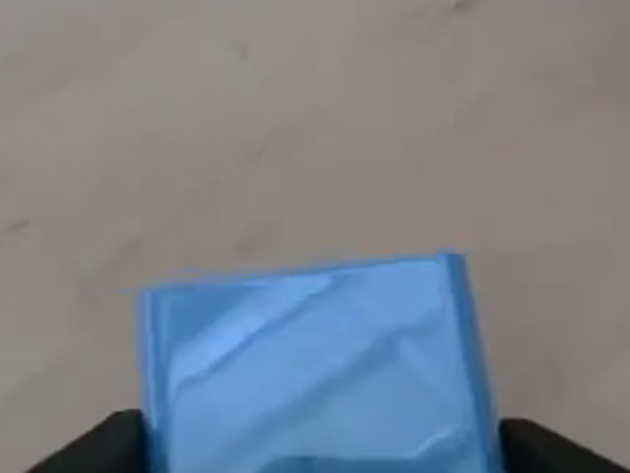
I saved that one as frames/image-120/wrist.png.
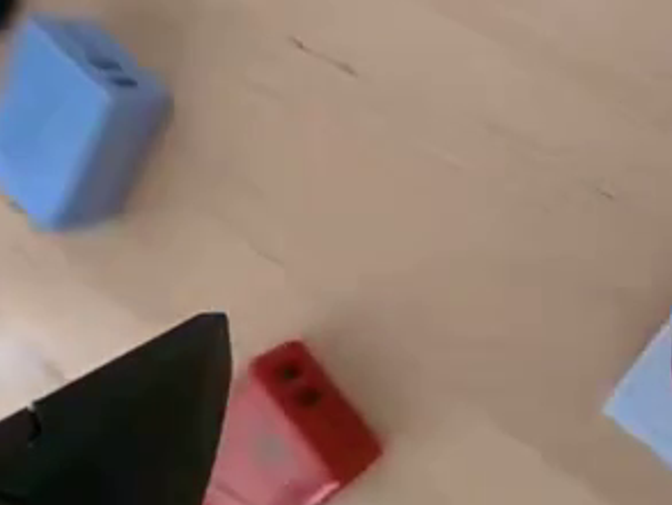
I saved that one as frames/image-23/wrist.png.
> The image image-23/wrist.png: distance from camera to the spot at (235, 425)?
The distance between the lens and the spot at (235, 425) is 22.6 cm.
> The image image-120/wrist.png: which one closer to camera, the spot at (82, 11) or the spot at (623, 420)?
Looking at the spot at (82, 11) and the spot at (623, 420), the camera sits closer to the spot at (623, 420).
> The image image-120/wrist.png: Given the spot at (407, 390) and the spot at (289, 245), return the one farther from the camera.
Checking the spot at (407, 390) against the spot at (289, 245), the farther from the camera turns out to be the spot at (289, 245).
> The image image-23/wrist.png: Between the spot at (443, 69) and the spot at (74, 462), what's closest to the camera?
Of the spot at (74, 462) and the spot at (443, 69), the one nearer the lens is the spot at (74, 462).
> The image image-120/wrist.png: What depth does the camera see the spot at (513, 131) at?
The spot at (513, 131) lies at roughly 14.4 cm from the camera.
